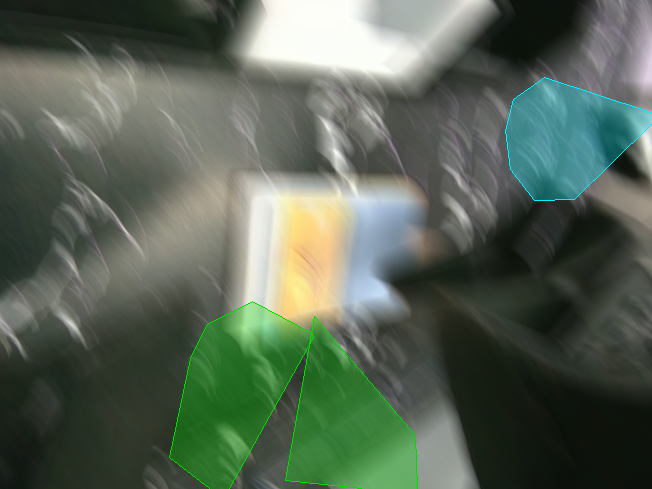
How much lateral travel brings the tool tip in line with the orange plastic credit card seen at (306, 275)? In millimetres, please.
7 mm to the left
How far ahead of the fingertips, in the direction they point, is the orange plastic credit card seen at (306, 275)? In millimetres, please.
74 mm
